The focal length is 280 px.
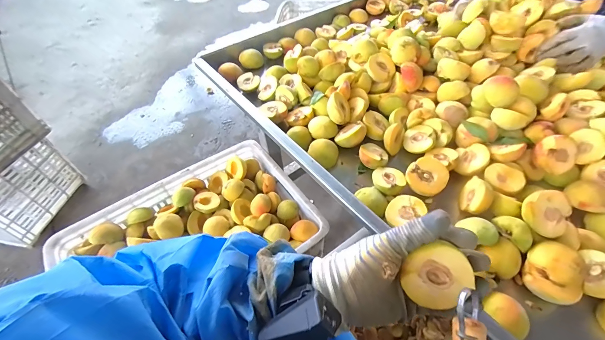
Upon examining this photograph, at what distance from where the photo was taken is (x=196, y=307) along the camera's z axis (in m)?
0.265

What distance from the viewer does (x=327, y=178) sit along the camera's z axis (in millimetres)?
475

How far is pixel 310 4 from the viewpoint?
4.521 ft

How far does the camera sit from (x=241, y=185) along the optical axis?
699 mm

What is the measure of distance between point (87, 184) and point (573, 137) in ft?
4.544

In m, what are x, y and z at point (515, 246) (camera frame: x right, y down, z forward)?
(0.300, 0.108, 0.401)

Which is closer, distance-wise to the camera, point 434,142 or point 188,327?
point 188,327

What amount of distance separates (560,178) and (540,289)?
0.219 meters

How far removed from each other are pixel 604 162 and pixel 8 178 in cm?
140.3

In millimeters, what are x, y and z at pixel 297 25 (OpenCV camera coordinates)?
(-15, -421, 828)

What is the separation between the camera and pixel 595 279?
37.4 centimetres

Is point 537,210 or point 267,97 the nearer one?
point 537,210

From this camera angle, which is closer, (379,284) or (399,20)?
(379,284)

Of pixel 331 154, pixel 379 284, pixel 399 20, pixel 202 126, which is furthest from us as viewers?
pixel 202 126

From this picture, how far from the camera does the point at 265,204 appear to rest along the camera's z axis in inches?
25.41

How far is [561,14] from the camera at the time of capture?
60.9 cm

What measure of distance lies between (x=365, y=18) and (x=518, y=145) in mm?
649

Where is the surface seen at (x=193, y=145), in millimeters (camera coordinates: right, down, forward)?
(-444, -100, 1156)

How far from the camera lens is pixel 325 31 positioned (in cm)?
83.6

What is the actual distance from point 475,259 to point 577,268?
8.35 inches

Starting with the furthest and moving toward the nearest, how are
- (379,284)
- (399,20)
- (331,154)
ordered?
(399,20)
(331,154)
(379,284)

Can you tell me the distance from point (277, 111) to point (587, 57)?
0.660 metres

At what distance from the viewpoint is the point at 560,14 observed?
61.0 centimetres
